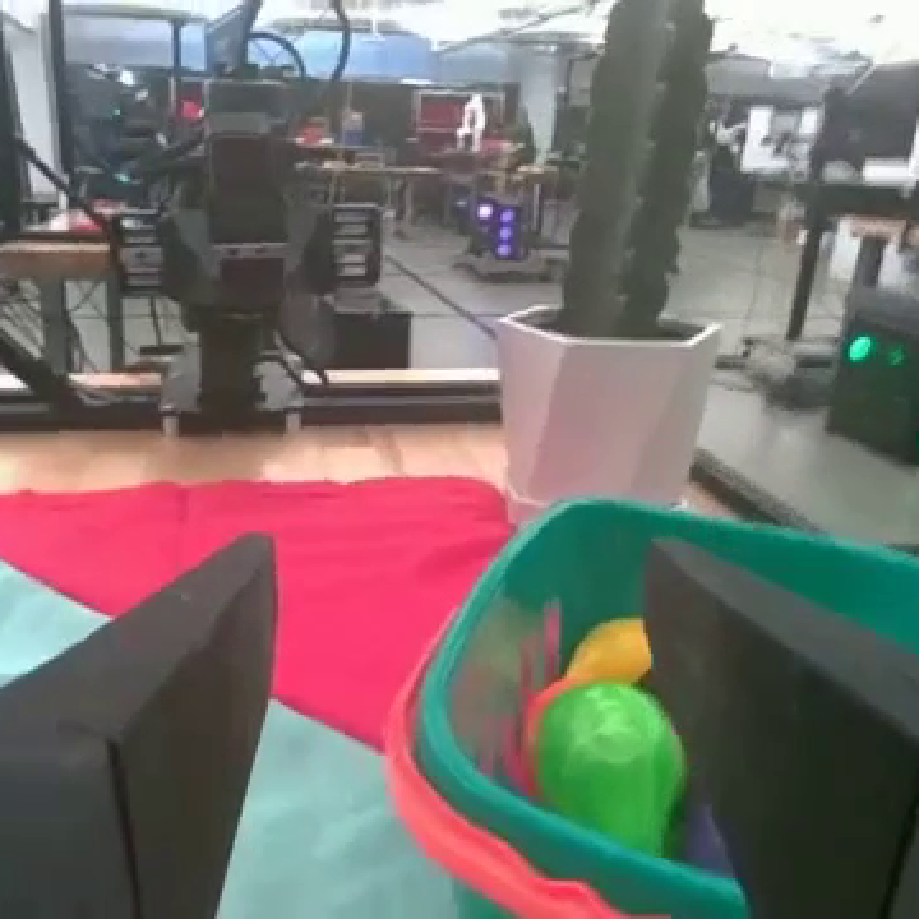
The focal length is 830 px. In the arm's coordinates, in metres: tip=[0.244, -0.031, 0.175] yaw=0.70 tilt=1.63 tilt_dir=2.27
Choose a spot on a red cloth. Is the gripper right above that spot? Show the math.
Red cloth: pixel (389, 545)
Where the gripper would land: below the image
Gap right in the image ≈ -0.001 m
Gap up in the image ≈ 0.394 m
Image right, in the arm's axes = (cos(yaw), sin(yaw)) = (cos(0.70), sin(0.70)) = (0.765, 0.644)
Image up, in the arm's axes = (-sin(yaw), cos(yaw)) = (-0.644, 0.765)
Move = gap right * image right + gap up * image up = -0.001 * (0.765, 0.644) + 0.394 * (-0.644, 0.765) = (-0.255, 0.301) m
New position = tip + move = (0.244, -0.031) + (-0.255, 0.301) = (-0.011, 0.270) m
Length of the move = sqrt((-0.255)^2 + 0.301^2) = 0.394 m
Lined up (within 0.02 m)? 0.394 >= 0.02, so no
